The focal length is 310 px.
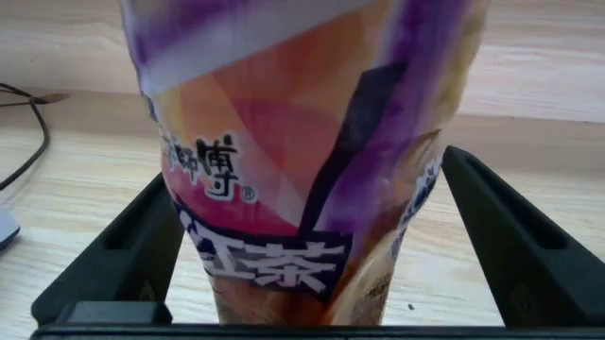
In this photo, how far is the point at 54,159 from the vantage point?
297 millimetres

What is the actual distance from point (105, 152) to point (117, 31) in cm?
19.3

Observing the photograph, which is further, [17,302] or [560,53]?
[560,53]

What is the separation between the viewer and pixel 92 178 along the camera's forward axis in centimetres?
26.6

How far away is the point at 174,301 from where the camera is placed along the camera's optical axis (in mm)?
167

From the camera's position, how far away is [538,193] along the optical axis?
235 mm

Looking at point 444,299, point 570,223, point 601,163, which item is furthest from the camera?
point 601,163

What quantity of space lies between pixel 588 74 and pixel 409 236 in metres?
0.278

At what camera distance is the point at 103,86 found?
0.444m

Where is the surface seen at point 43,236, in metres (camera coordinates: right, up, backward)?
(-0.176, -0.045, -0.210)

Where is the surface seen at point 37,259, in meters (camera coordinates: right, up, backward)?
(-0.166, -0.056, -0.193)

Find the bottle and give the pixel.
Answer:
[312,161]

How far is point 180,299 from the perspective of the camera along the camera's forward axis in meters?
0.168

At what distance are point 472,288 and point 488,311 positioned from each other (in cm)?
1.3

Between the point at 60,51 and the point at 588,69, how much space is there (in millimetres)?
639

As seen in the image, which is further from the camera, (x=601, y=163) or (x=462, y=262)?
(x=601, y=163)

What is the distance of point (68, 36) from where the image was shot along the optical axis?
0.413 metres

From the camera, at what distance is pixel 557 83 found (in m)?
0.316
